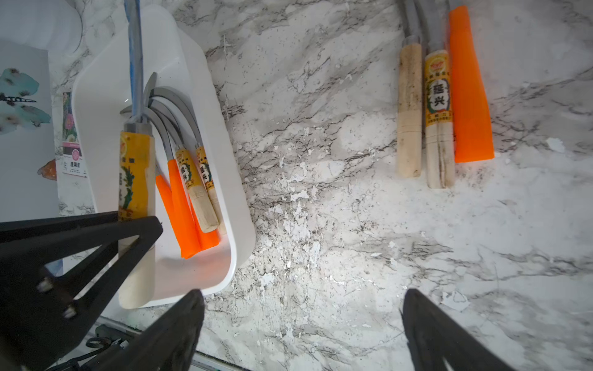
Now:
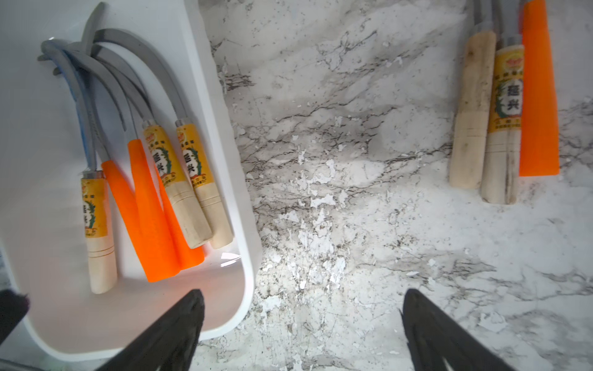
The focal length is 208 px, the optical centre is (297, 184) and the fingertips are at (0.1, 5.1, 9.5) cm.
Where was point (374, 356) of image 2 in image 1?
[349, 328]
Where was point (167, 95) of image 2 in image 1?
[190, 127]
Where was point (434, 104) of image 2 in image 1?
[381, 108]
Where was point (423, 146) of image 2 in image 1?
[375, 144]
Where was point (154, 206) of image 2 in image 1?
[183, 204]
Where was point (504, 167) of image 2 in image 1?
[437, 155]
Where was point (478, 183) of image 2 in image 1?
[415, 171]
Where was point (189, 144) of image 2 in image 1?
[203, 160]
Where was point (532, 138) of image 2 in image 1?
[464, 128]
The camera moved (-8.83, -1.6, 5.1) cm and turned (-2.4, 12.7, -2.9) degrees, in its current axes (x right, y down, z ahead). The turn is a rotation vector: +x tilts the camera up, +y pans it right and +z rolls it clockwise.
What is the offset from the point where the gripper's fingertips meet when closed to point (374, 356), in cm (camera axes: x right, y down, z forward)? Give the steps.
In image 1: (349, 328)
Lens distortion: small
Without the rotation = (349, 328) rotated by (2.4, -12.7, 2.9) degrees = (294, 313)
Shift in x = 294 - 374 = -80 px
Pixels from centre = 294 - 297 = -3 px
Depth = (focal length * move right - pixels from centre * move ahead) / shift = (208 * (-8.83) - (-3) * 5.1) / (-80) = (-1836.64 - (-15.3)) / (-80) = -1821.34 / (-80) = 22.8 cm
Right of the camera: about 8.4 cm
Down from the camera: about 17.6 cm
Offset = (right, down, depth) - fingertips = (8.4, 17.6, 22.8) - (0.1, 5.1, 9.5) = (8.3, 12.5, 13.3) cm
Would the fingertips close on that exact spot? no
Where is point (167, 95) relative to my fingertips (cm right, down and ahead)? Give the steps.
In image 1: (190, 127)
Lens distortion: small
Without the rotation = (190, 127) rotated by (2.4, -12.7, 2.9) degrees = (125, 100)
Shift in x = 125 - 167 = -42 px
Pixels from centre = 125 - 297 = -172 px
Depth = (focal length * move right - pixels from centre * move ahead) / shift = (208 * (-8.83) - (-172) * 5.1) / (-42) = (-1836.64 - (-877.2)) / (-42) = -959.44 / (-42) = 22.8 cm
Right of the camera: about -14.3 cm
Down from the camera: about -9.1 cm
Offset = (right, down, depth) - fingertips = (-14.3, -9.1, 22.8) - (0.1, 5.1, 9.5) = (-14.4, -14.2, 13.3) cm
Would the fingertips close on that exact spot? no
